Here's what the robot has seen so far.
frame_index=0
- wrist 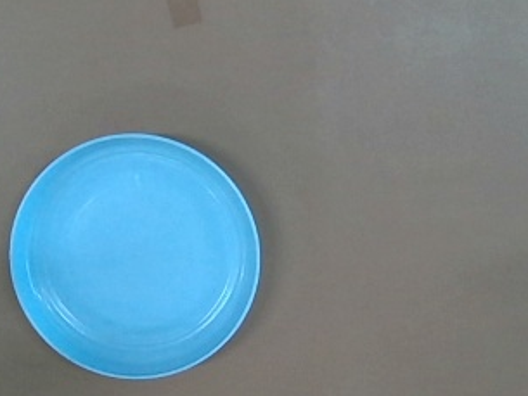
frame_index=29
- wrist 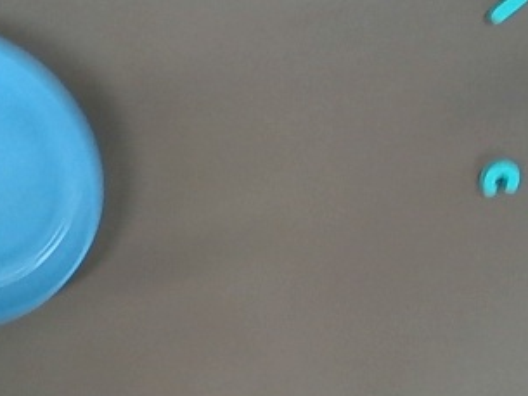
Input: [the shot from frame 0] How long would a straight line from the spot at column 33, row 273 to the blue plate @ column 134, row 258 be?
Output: 8.1 cm.
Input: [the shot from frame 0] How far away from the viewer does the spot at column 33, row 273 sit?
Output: 52.9 cm.
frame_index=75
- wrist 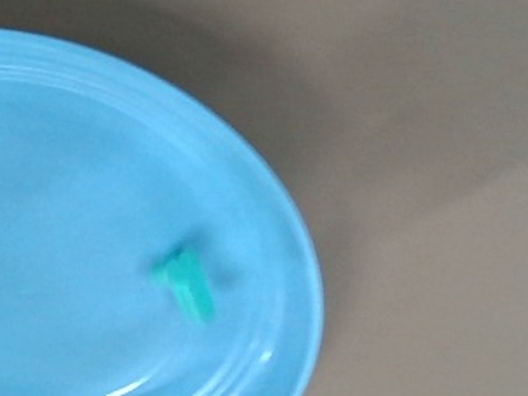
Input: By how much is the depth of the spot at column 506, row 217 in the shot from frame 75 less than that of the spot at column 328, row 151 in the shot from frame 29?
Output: 20.9 cm.
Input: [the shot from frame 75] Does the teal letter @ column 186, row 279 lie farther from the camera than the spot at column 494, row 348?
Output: No.
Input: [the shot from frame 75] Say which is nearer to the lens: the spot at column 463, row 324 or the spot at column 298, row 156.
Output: The spot at column 298, row 156.
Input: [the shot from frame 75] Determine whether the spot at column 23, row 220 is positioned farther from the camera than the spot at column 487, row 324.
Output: No.
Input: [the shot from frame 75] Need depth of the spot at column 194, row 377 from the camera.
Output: 24.7 cm.
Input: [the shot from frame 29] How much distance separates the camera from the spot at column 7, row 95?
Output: 40.5 cm.
